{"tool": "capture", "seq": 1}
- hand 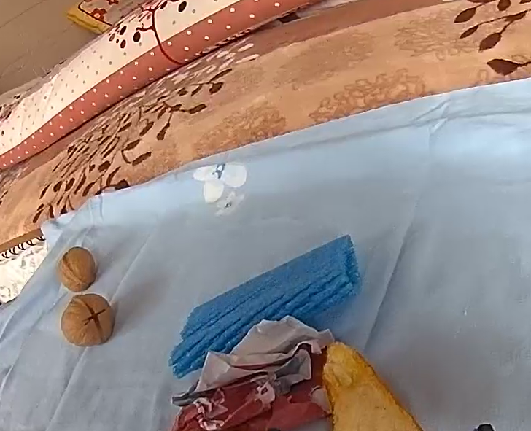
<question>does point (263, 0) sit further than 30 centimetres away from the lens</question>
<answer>Yep</answer>
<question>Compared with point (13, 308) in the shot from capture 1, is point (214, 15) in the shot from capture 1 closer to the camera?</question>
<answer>Nope</answer>
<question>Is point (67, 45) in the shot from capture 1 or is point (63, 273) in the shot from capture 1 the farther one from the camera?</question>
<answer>Point (67, 45) in the shot from capture 1</answer>
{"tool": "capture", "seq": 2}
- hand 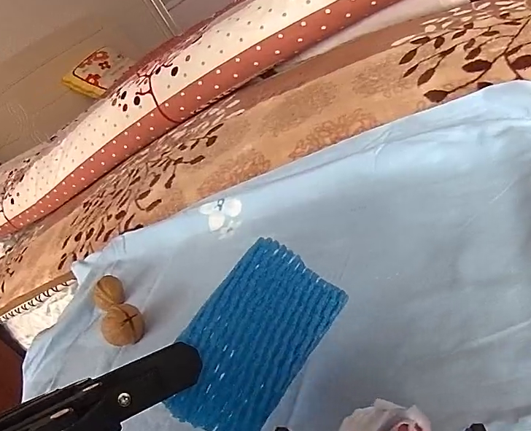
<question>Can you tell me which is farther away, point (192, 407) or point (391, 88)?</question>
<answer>Point (391, 88)</answer>
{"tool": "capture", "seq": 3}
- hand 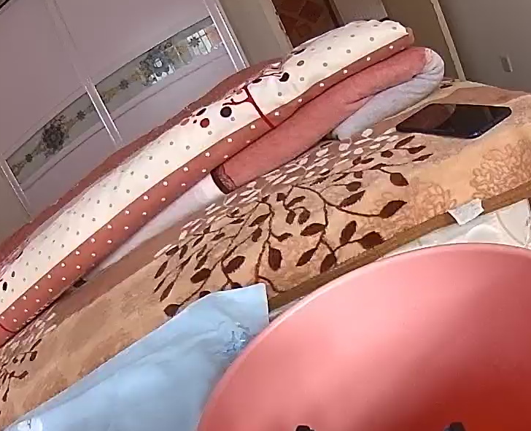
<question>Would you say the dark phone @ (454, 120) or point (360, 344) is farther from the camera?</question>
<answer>The dark phone @ (454, 120)</answer>
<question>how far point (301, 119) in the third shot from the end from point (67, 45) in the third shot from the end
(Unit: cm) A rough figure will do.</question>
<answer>176 centimetres</answer>
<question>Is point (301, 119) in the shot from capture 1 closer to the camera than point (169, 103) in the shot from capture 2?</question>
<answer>Yep</answer>
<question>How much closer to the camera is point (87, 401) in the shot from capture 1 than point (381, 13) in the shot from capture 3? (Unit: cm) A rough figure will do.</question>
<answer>307 centimetres</answer>
